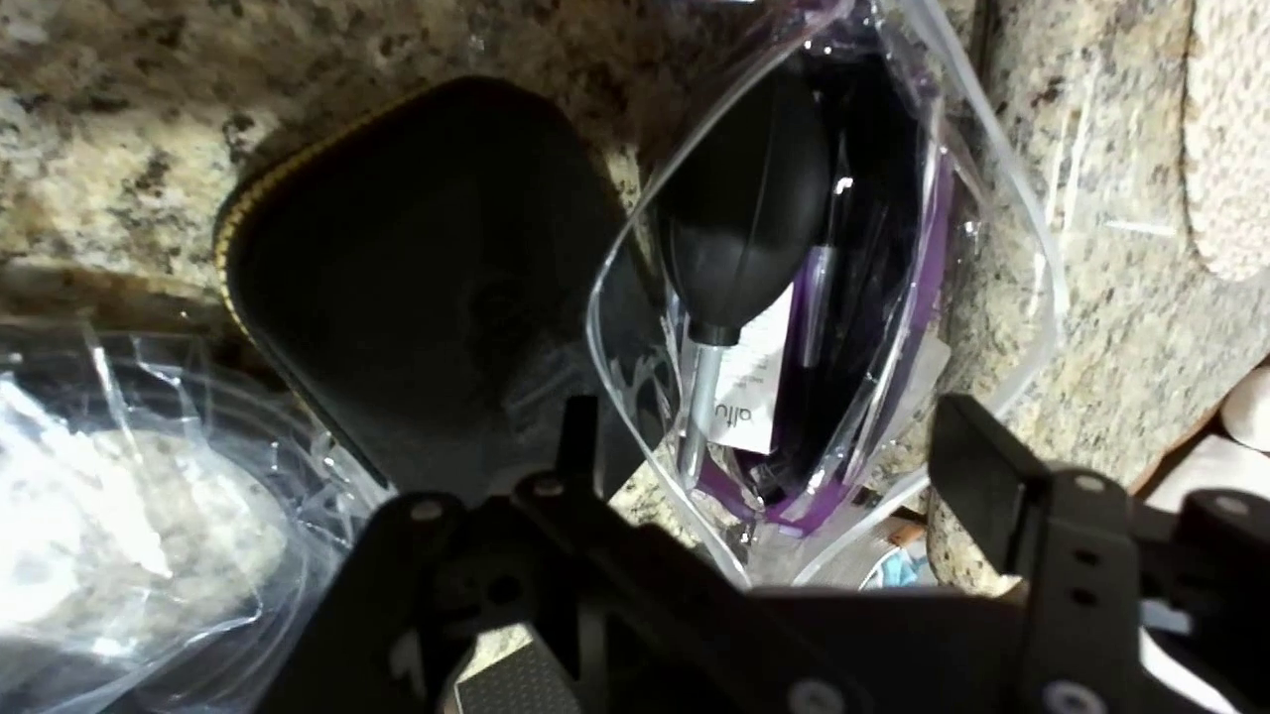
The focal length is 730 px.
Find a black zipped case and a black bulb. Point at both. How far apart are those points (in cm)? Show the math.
Black zipped case: pixel (427, 268), depth ≈ 17.9 cm
Black bulb: pixel (750, 209), depth ≈ 21.7 cm
Offset in the image plane ≈ 8.8 cm
Depth offset = 21.7 − 17.9 = 3.8 cm
Straight-line distance = √(offset in the image plane² + depth offset²) = √(8.8² + 3.8²) = 9.6 cm
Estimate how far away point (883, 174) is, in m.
0.245
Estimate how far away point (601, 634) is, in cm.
9.7
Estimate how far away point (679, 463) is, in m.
0.255
